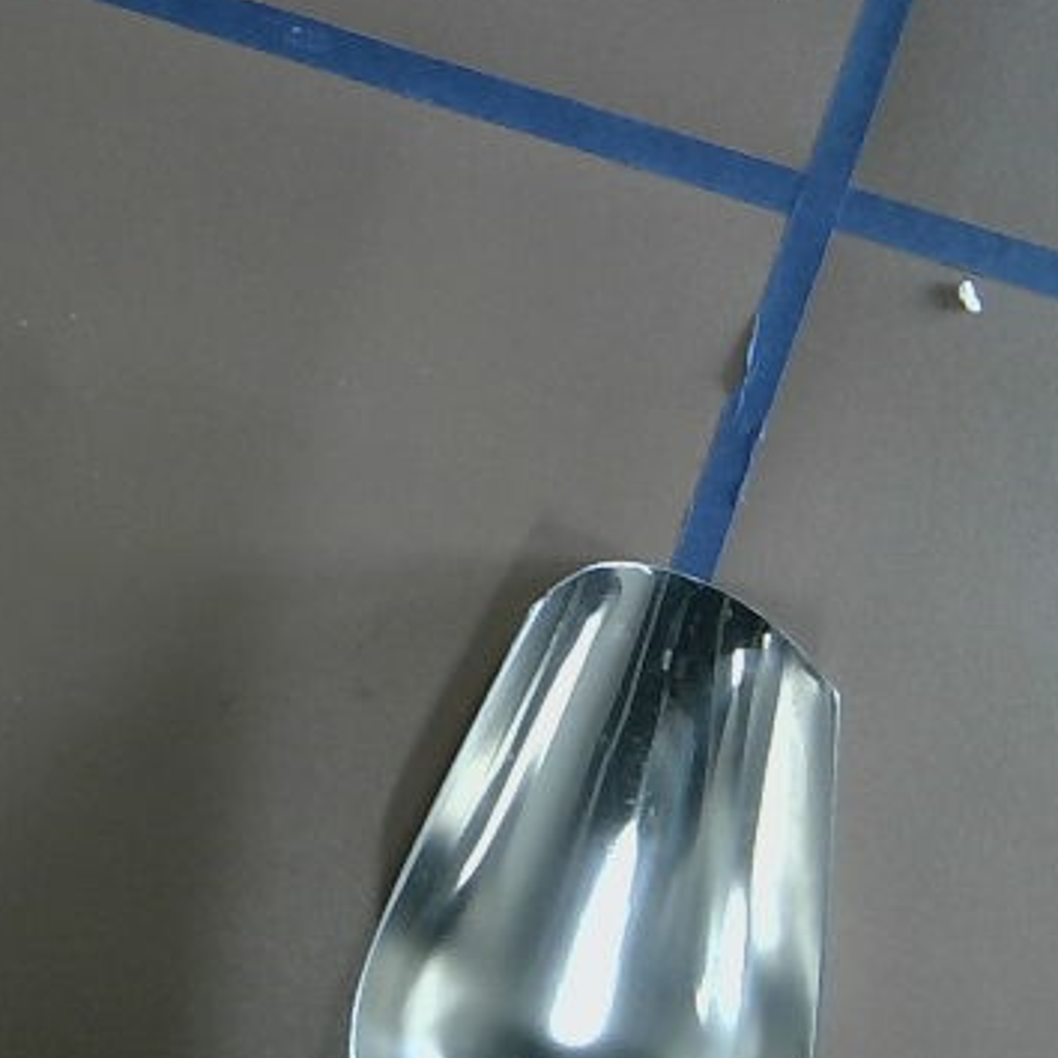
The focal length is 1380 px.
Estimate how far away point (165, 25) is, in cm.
31.3
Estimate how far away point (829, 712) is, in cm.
31.1
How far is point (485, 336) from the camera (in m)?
0.316
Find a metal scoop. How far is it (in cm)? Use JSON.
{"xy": [587, 1005], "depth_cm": 30.3}
